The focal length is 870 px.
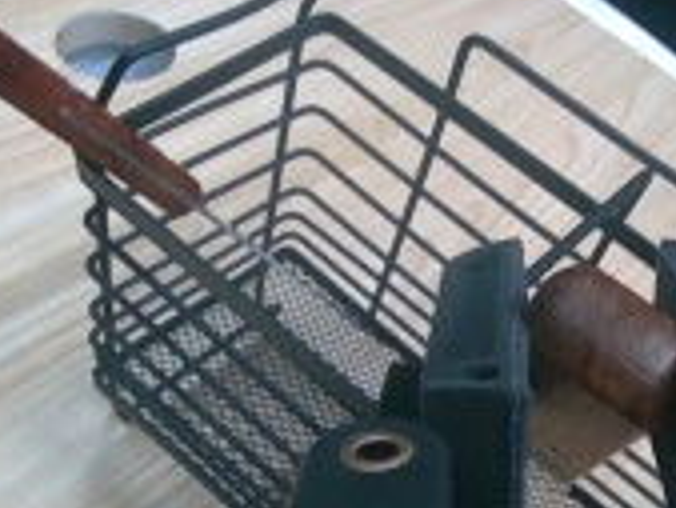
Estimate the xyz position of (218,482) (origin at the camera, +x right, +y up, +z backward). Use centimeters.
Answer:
(-3.6, -7.1, -27.8)

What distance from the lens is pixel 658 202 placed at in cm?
41.1

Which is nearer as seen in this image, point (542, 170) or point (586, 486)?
point (542, 170)

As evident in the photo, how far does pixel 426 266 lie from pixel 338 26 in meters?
0.137

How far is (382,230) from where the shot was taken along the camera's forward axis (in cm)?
36.4

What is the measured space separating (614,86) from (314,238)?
0.711ft

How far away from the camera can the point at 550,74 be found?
0.464 m

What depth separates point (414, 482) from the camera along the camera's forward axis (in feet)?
0.221

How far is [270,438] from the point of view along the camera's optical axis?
27.9 cm

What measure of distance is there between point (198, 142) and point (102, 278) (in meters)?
0.154

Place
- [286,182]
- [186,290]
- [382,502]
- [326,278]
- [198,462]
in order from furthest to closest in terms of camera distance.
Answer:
[286,182], [326,278], [186,290], [198,462], [382,502]

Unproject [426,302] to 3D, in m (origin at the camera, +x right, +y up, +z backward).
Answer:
(0.035, -0.019, -0.336)

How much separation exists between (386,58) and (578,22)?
1.030ft

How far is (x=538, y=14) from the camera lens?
501 mm

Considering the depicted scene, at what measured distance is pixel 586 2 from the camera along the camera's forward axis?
1.368m

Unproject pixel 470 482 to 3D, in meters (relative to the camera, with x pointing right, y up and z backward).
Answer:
(0.012, -0.021, -0.077)

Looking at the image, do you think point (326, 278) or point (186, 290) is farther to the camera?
point (326, 278)

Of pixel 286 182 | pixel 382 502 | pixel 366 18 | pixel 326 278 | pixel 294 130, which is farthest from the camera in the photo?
pixel 366 18

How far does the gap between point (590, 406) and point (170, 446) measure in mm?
210

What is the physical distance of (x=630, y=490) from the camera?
298 millimetres

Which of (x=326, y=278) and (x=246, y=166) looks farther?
(x=246, y=166)

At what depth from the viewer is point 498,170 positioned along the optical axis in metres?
0.406

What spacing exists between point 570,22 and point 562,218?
16.7 cm
